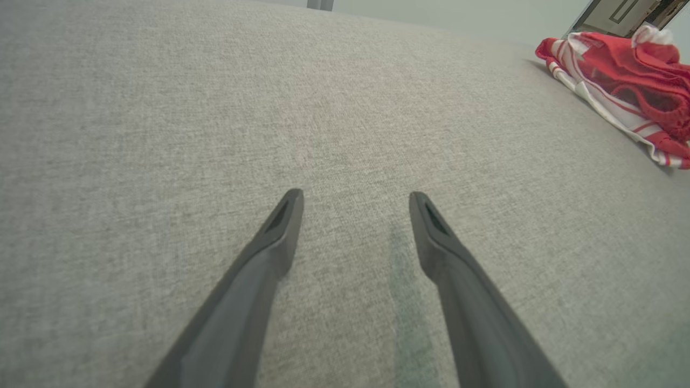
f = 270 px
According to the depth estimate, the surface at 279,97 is 6 in from the camera.
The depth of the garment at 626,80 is 10 in.
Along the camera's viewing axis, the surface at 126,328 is 3 in out.
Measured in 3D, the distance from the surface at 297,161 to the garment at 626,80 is 15 in.
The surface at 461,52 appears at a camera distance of 11 in.
